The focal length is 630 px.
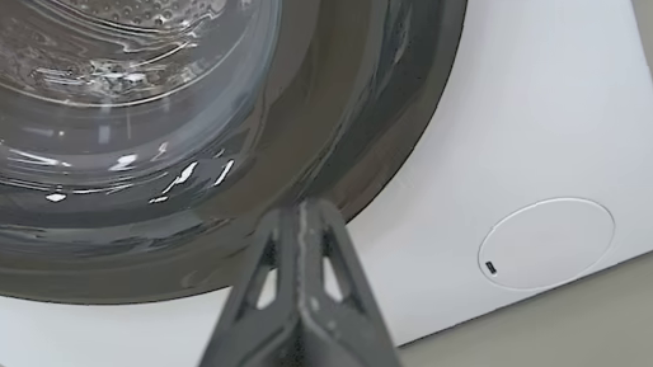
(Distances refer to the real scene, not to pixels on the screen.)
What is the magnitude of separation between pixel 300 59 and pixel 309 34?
0.016 metres

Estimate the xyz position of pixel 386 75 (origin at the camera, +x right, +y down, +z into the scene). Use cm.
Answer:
(3.4, -6.0, 34.4)

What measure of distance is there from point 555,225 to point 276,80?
0.263 metres

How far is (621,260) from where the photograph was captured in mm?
521

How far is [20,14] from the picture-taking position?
39.2 centimetres

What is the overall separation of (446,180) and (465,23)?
13.4cm

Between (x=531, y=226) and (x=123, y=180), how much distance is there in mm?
304

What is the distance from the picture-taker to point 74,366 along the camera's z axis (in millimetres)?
585

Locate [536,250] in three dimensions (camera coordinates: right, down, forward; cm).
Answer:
(16.6, 5.3, 50.9)

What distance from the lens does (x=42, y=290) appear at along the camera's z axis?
18.10 inches

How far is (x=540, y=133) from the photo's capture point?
16.41 inches

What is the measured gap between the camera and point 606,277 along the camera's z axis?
21.67 inches

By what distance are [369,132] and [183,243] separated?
0.155 metres

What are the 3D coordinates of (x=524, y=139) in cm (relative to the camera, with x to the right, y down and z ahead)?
(13.1, -3.0, 42.0)

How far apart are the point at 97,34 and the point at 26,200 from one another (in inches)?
4.96

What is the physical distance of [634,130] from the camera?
41.3 cm

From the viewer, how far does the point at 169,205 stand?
1.369 feet

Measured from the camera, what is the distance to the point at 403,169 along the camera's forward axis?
43.7cm
